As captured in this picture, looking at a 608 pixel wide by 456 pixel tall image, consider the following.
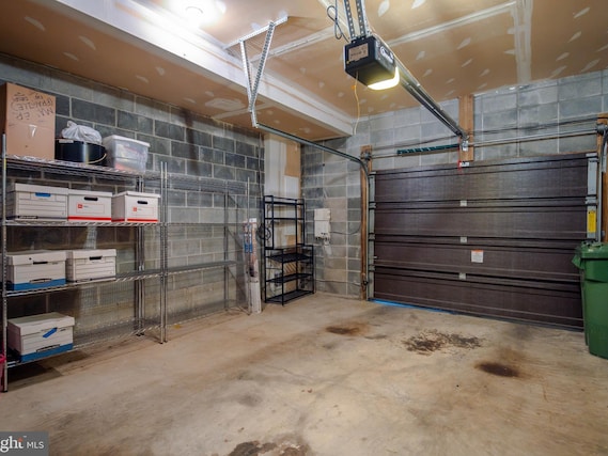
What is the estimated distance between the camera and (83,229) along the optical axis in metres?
3.18

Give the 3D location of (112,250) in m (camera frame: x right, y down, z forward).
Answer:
(-1.66, 0.20, 2.92)

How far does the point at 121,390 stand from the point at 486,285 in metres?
3.98

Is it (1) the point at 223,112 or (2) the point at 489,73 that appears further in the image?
(1) the point at 223,112

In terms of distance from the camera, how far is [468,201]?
13.6ft

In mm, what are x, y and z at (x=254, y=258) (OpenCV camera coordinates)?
(-639, 408, 4341)

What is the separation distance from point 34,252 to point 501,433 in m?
3.43

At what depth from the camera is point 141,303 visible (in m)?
3.61

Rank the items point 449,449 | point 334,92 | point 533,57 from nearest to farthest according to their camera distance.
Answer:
point 449,449 → point 533,57 → point 334,92

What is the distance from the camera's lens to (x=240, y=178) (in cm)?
477

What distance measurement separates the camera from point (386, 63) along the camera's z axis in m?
2.03

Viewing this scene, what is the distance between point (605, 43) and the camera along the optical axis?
2844 millimetres

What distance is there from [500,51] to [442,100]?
124 cm

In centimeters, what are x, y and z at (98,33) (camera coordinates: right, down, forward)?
(-149, -141, 244)

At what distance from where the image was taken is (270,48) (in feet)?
10.0

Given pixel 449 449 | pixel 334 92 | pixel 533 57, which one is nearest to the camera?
pixel 449 449

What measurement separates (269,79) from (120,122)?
5.29 ft

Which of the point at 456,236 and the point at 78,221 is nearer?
the point at 78,221

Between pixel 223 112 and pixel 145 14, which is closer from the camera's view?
pixel 145 14

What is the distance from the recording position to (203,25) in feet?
8.88

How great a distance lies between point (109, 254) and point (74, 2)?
1.86 meters

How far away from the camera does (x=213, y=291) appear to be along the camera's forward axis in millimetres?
4386

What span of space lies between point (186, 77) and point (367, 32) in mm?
1896
